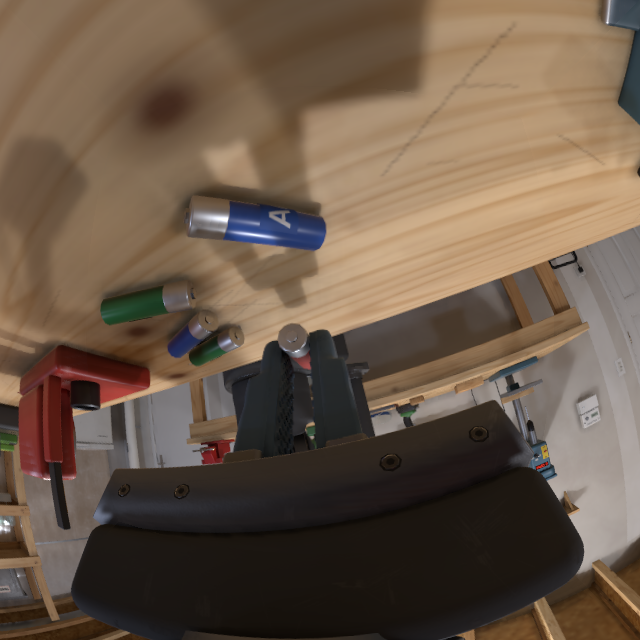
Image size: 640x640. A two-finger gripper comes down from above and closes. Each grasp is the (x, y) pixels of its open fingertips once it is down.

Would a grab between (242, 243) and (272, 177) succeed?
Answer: Yes

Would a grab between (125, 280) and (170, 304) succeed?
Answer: Yes

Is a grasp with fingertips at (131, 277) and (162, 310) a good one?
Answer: Yes

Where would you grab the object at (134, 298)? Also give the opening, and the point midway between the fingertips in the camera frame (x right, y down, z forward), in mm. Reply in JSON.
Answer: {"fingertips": [[117, 267], [158, 318]], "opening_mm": 52, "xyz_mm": [-87, -11, 126]}

